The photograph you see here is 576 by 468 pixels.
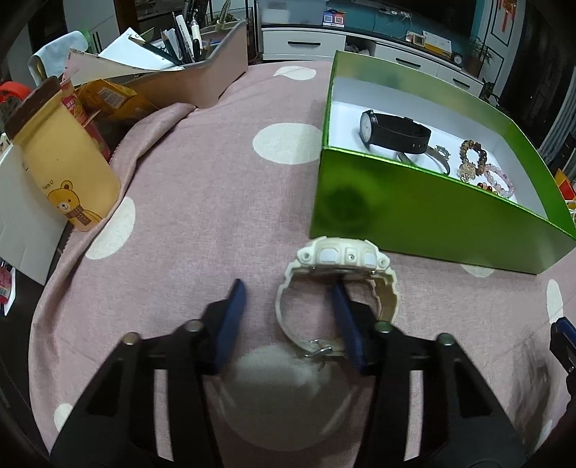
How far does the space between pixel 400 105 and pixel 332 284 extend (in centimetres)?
24.3

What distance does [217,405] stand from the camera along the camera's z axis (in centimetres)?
9.0

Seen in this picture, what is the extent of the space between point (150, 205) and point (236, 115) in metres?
0.145

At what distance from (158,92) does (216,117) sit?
0.095 m

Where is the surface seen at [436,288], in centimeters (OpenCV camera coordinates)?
(10.4, 4.2, 12.5)

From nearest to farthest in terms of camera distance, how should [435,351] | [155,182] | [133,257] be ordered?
[435,351]
[133,257]
[155,182]

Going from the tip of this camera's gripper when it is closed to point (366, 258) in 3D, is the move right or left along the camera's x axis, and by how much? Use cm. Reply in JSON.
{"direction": "right", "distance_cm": 3.8}

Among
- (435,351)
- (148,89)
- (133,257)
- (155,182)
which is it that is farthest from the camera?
(148,89)

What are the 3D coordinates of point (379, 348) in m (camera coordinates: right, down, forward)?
(0.034, 0.045, 0.069)

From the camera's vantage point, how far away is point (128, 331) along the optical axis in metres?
0.107

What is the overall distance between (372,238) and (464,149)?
21.7 cm

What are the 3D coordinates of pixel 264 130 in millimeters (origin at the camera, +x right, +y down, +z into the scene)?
(-24, -100, 212)

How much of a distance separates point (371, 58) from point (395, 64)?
29mm

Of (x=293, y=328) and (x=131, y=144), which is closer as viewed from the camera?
(x=293, y=328)

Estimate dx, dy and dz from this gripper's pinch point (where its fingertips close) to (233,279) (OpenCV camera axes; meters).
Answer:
(-0.033, -0.003, 0.001)

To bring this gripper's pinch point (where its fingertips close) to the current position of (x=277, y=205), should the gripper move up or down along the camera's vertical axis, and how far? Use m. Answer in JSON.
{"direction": "up", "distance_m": 0.052}

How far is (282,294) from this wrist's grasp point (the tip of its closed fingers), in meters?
0.007

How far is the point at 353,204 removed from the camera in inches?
4.26

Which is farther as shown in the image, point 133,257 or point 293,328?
point 133,257

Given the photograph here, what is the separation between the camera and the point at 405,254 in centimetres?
14.0

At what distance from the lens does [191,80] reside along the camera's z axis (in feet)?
0.687

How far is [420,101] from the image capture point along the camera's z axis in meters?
0.208

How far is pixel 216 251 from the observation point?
0.141 meters

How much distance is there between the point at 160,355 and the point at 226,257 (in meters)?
0.081

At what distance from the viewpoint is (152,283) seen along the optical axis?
0.415ft

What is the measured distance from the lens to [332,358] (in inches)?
4.20
